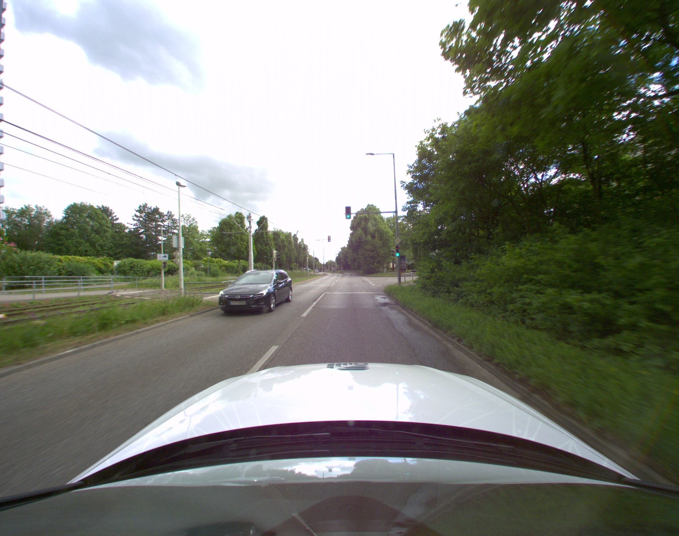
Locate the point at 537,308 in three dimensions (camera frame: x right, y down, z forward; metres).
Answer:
(3.64, 0.79, 4.80)

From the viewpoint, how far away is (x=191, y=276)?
2598 centimetres

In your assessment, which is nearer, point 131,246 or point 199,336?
point 199,336

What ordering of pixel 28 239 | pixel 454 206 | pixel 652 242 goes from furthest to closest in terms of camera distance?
pixel 28 239, pixel 454 206, pixel 652 242

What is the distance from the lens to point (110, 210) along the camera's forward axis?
248 ft

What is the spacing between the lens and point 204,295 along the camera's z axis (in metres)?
10.0

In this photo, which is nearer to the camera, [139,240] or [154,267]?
[154,267]

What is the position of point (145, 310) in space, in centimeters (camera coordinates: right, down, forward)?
(-561, 122, 716)

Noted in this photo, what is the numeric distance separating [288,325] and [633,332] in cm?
630

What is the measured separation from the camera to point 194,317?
8.04 m

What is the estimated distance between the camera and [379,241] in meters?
54.5

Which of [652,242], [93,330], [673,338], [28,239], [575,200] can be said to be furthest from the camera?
[28,239]

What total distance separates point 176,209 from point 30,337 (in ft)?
24.3

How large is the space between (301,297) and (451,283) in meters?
7.37

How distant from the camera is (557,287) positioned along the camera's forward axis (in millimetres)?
4763

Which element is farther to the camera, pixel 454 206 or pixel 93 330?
pixel 454 206

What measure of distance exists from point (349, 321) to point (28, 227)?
10338cm

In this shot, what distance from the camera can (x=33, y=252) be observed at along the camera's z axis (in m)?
17.6

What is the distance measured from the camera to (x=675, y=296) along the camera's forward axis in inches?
136

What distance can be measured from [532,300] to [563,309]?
2.01ft

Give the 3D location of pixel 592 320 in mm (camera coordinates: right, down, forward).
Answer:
(3994, 852, 4079)

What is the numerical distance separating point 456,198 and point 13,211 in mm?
110393

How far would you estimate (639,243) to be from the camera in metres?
4.05
